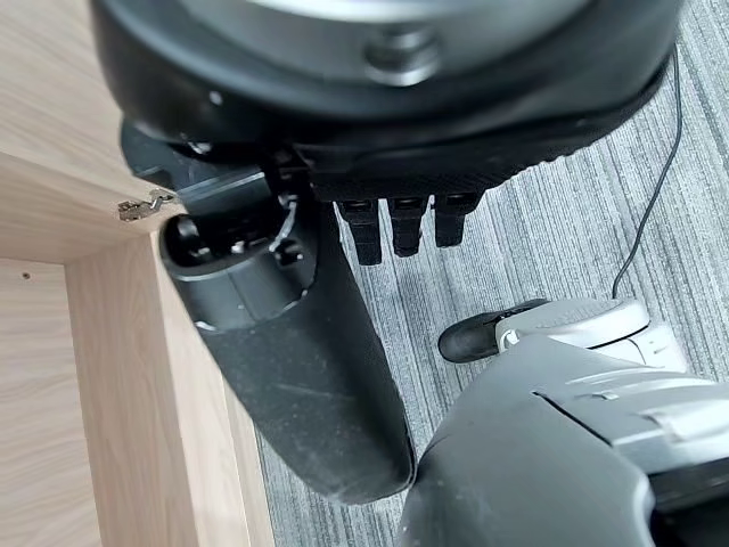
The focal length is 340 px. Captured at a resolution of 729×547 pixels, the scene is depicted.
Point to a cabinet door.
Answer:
(80, 341)

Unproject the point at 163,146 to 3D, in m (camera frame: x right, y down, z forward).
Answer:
(-0.035, -0.024, 0.059)

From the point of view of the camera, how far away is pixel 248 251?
0.204 ft

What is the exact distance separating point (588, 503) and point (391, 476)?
4.7 centimetres

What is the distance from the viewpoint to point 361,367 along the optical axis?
8.1cm

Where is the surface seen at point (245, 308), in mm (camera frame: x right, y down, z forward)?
(-22, 4, 64)

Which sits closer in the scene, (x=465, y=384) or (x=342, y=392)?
(x=342, y=392)

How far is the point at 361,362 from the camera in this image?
0.080 meters

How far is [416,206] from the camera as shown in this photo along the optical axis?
0.351ft

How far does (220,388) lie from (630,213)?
0.734 m

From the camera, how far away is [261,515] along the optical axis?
2.018 ft

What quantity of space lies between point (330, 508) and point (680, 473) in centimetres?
66.9

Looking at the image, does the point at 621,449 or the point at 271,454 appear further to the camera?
the point at 271,454

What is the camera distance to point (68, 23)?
11.05 inches

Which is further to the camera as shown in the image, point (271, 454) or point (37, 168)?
point (271, 454)

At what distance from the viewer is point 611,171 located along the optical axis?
1.782ft

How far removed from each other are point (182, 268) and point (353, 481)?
0.232 ft

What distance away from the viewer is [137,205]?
1.680 feet
